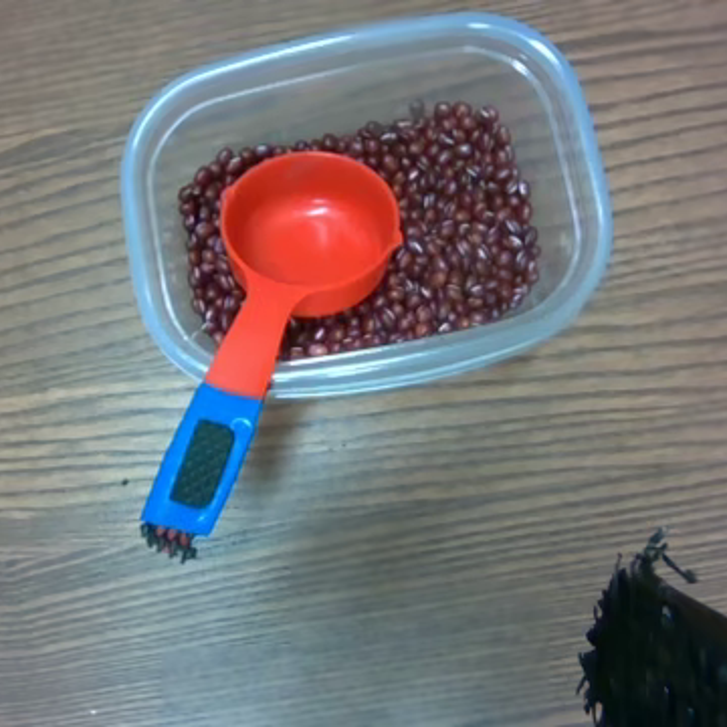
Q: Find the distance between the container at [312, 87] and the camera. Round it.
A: Approx. 24 cm
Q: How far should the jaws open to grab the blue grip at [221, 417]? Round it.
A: Approx. 2 cm
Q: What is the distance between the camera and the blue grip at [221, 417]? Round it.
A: Approx. 20 cm
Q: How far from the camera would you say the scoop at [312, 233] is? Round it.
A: Approx. 26 cm
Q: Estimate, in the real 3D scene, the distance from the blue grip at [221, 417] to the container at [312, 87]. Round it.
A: Approx. 12 cm
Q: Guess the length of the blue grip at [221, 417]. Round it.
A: Approx. 4 cm
